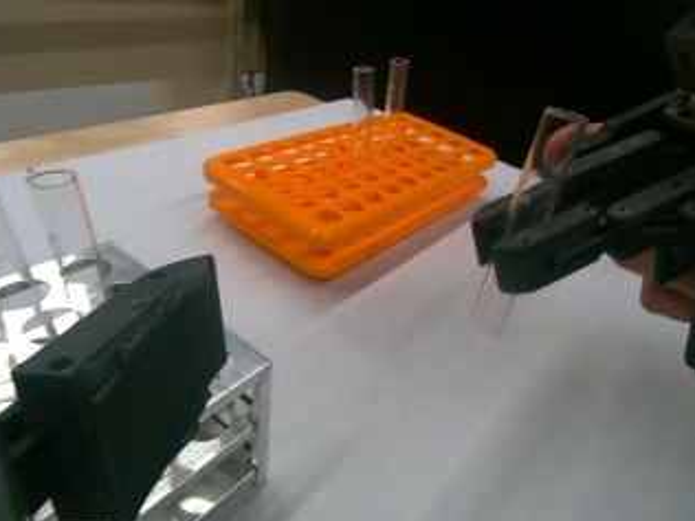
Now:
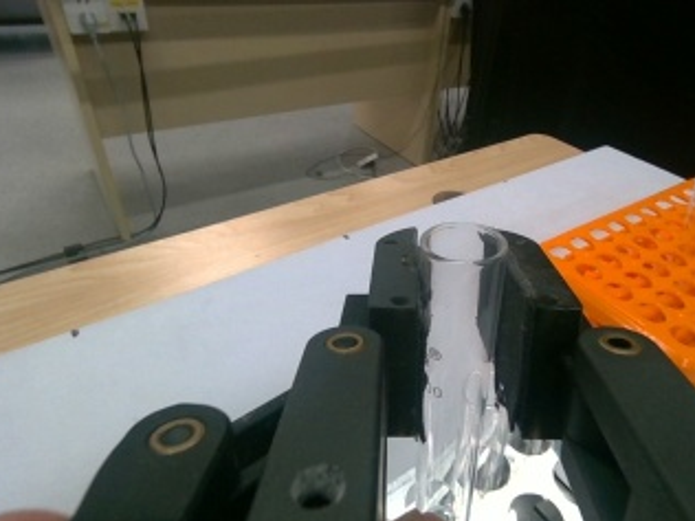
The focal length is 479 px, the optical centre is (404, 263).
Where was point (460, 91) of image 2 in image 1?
[262, 76]
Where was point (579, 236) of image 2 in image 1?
[263, 151]
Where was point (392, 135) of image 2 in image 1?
hidden
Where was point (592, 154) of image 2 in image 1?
[332, 104]
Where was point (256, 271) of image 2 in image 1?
out of view
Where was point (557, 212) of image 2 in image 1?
hidden
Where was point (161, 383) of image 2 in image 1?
out of view
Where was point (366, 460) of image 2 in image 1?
on the gripper
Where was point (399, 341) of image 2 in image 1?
on the gripper
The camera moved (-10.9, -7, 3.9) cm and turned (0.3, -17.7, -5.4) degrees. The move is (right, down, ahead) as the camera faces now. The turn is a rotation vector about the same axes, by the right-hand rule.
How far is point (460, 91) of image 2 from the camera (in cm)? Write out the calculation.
Same point in image 1: (262, 76)
Lens distortion: small
With the camera's turn undone = (262, 76) rotated by (-0.3, 17.7, 5.4) degrees = (431, 80)
Shift in x = 431 - 460 = -29 px
Pixels from centre = 431 - 404 = 27 px
Depth = (focal length × move right - pixels from centre × move ahead) / shift = (479 × (-10.9) - 27 × 3.9) / (-29) = (-5221.1 - 105.3) / (-29) = -5326.4 / (-29) = 183.7 cm
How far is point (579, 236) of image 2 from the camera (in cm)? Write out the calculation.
Same point in image 1: (263, 151)
Lens distortion: small
With the camera's turn undone = (263, 151) rotated by (-0.3, 17.7, 5.4) degrees = (425, 152)
Shift in x = 425 - 579 = -154 px
Pixels from centre = 425 - 404 = 21 px
Depth = (focal length × move right - pixels from centre × move ahead) / shift = (479 × (-10.9) - 21 × 3.9) / (-154) = (-5221.1 - 81.9) / (-154) = -5303 / (-154) = 34.4 cm
